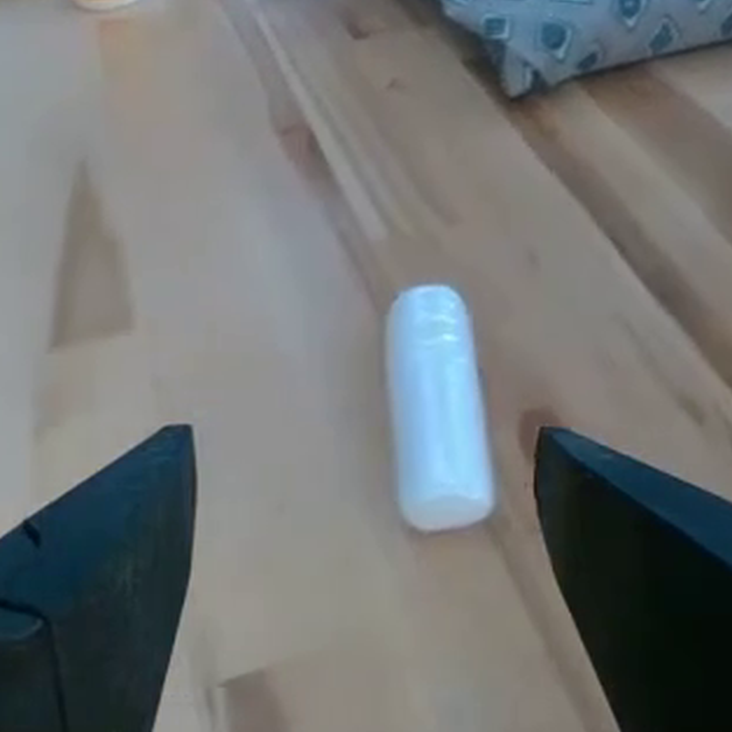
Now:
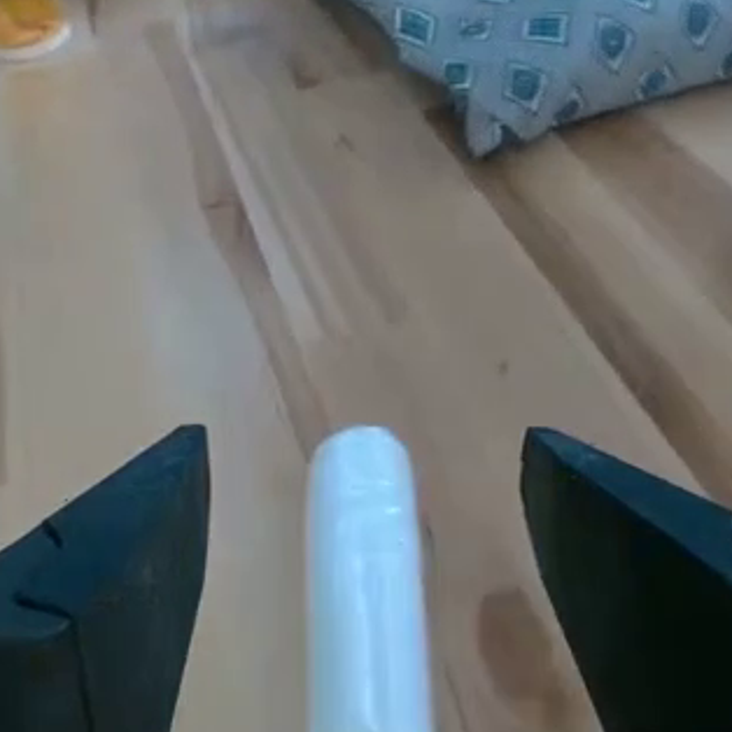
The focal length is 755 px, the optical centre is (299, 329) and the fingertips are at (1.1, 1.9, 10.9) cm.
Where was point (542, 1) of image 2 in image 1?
out of view
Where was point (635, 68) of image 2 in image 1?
[647, 27]
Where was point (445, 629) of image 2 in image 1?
[498, 432]
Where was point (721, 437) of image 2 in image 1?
[712, 313]
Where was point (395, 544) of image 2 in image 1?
[458, 364]
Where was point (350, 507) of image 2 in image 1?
[421, 337]
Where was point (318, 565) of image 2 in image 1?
[393, 379]
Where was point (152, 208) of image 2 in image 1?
[234, 134]
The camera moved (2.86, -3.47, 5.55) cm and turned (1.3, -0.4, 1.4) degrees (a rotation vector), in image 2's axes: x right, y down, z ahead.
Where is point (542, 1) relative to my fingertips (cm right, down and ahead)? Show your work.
Match in image 1: out of view, so can't triangulate
Estimated depth ≈ 30.6 cm
Right of the camera = (x - centre x) × depth / focal length = (542 - 299) × 30.6 / 755 = 9.8 cm
Down from the camera = (y - centre y) × depth / focal length = (1 - 329) × 30.6 / 755 = -13.3 cm
Offset = (right, down, depth) - fingertips = (9.8, -13.3, 30.6) - (1.1, 1.9, 10.9) = (8.7, -15.2, 19.7) cm
Between the fingers? no
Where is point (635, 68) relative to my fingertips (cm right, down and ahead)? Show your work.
Match in image 1: (647, 27)
Lens distortion: small, but there's too little parallax to triangulate reliably
Estimated depth ≈ 29.7 cm
Right of the camera = (x - centre x) × depth / focal length = (635 - 299) × 29.7 / 755 = 13.2 cm
Down from the camera = (y - centre y) × depth / focal length = (68 - 329) × 29.7 / 755 = -10.3 cm
Offset = (right, down, depth) - fingertips = (13.2, -10.3, 29.7) - (1.1, 1.9, 10.9) = (12.1, -12.2, 18.8) cm
Between the fingers? no
